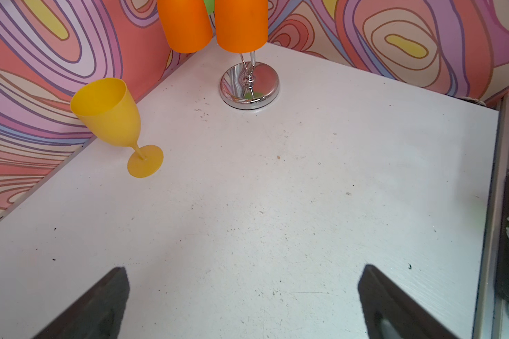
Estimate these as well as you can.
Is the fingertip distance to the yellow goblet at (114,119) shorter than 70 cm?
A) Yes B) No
A
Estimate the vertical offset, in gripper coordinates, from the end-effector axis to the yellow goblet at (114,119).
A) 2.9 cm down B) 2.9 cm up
A
